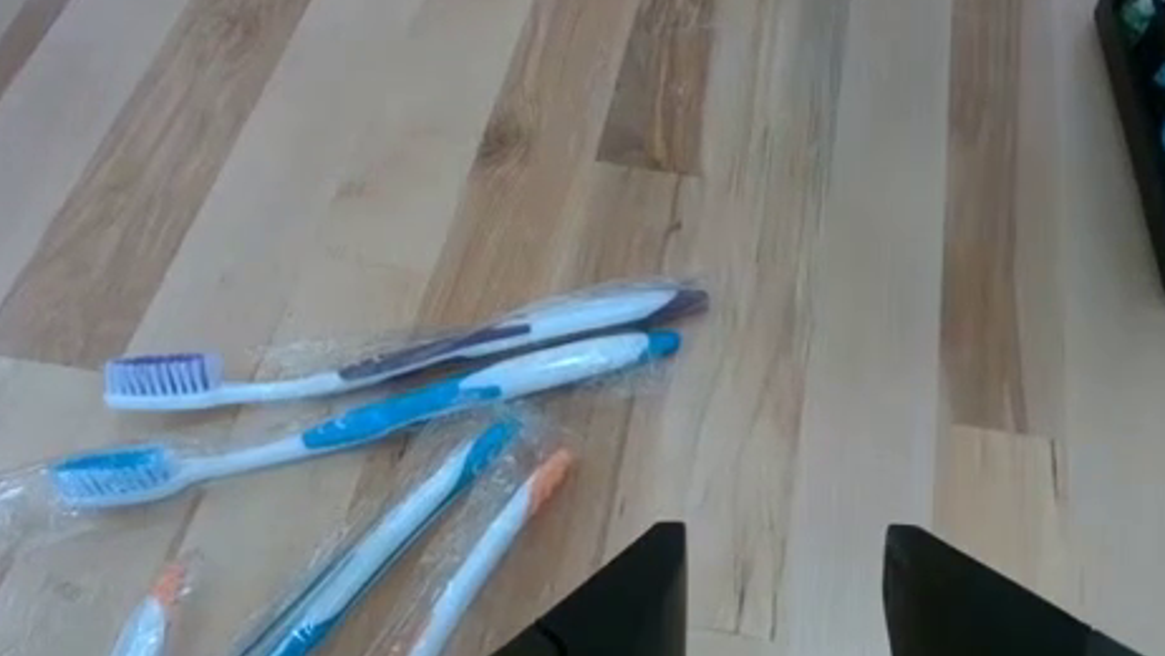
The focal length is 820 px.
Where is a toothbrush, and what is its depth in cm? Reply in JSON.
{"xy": [134, 475], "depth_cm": 23.0}
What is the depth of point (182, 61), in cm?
31.4
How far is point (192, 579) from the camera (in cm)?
23.3
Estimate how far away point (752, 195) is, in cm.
30.3
